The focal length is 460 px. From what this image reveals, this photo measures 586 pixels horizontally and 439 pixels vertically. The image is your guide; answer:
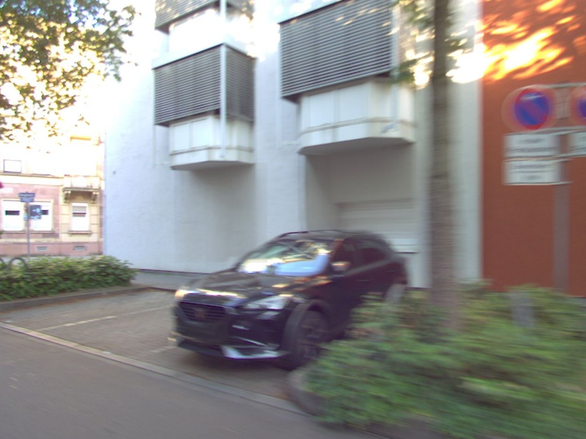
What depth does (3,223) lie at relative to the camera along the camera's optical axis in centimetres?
2811

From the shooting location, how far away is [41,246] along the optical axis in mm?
28887

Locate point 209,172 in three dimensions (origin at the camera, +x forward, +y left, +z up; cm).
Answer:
(1392, 256, 139)

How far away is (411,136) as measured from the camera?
10106 millimetres

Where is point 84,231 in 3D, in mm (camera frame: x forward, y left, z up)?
(30380, 14042, -771)

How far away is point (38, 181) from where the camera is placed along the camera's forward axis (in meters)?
29.0

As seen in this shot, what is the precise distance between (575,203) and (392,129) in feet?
11.8

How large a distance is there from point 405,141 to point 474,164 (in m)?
1.50

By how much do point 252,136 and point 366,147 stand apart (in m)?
3.58

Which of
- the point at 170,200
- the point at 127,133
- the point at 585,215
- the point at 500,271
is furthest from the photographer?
the point at 127,133

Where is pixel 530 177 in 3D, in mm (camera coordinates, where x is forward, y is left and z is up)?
(6171, -3079, 522)

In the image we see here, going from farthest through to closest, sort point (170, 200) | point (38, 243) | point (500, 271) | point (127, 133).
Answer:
point (38, 243) > point (127, 133) > point (170, 200) > point (500, 271)

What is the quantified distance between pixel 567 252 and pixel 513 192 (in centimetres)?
144

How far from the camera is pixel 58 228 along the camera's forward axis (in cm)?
2958

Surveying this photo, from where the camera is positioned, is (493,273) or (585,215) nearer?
(585,215)

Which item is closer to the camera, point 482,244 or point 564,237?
point 564,237

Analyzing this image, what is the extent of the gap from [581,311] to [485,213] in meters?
4.92

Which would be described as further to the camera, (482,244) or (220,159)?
(220,159)

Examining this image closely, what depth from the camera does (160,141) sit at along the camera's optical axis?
1533 centimetres

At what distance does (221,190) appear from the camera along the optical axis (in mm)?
16991

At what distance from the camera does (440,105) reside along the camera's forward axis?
4218mm

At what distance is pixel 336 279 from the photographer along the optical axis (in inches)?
223

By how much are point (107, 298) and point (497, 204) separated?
8.73 meters
